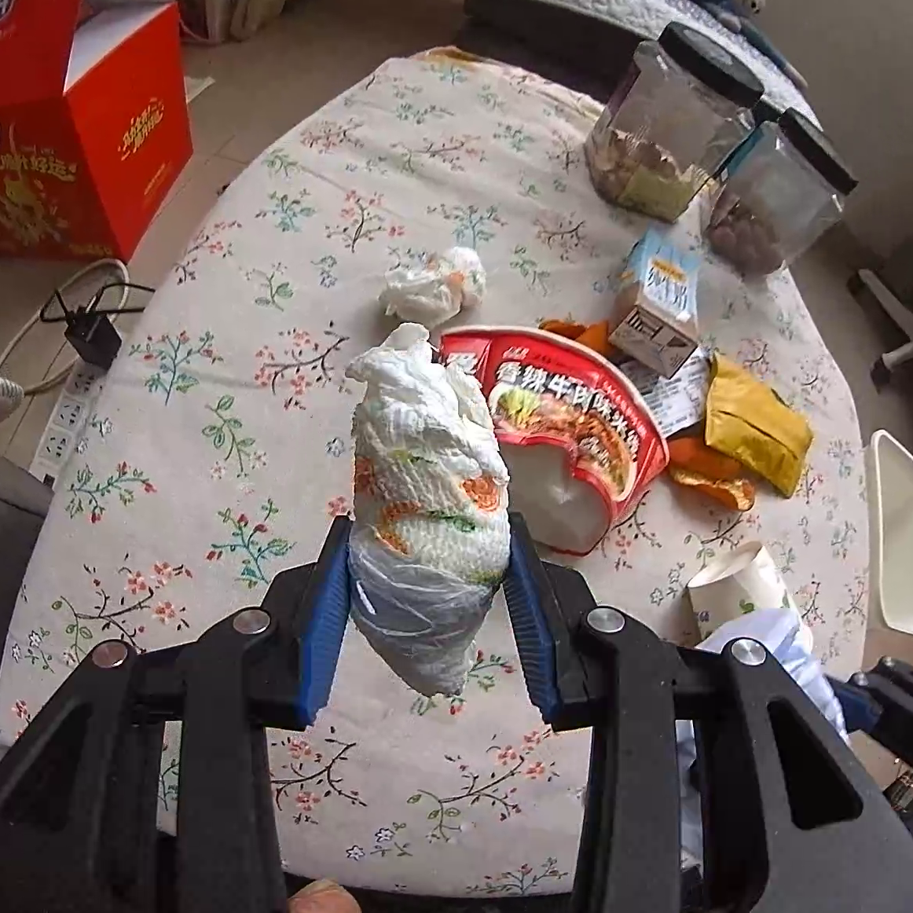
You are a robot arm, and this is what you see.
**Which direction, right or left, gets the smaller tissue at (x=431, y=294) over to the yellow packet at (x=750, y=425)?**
Right.

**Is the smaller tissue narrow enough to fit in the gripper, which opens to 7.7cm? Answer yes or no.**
Yes.

